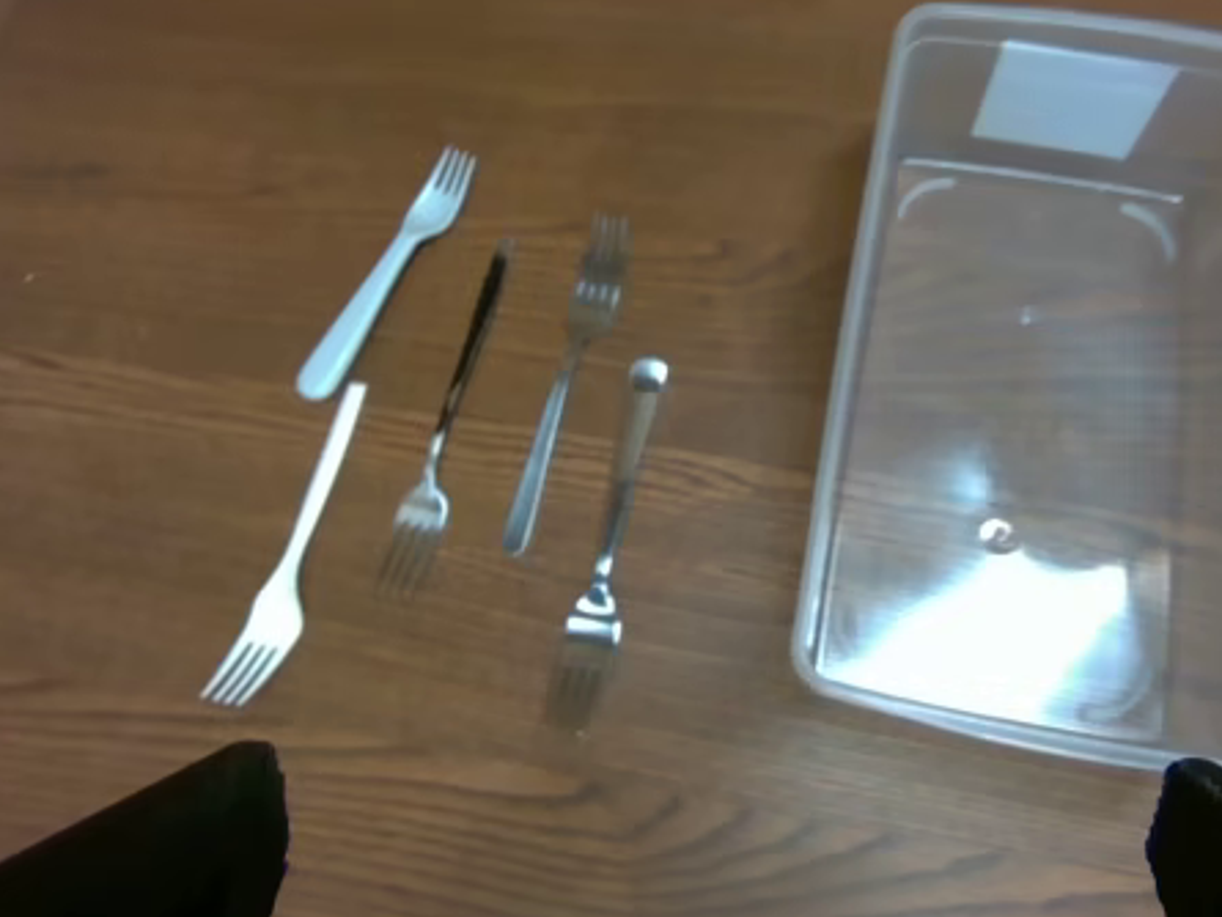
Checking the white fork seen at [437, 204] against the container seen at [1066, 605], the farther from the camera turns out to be the white fork.
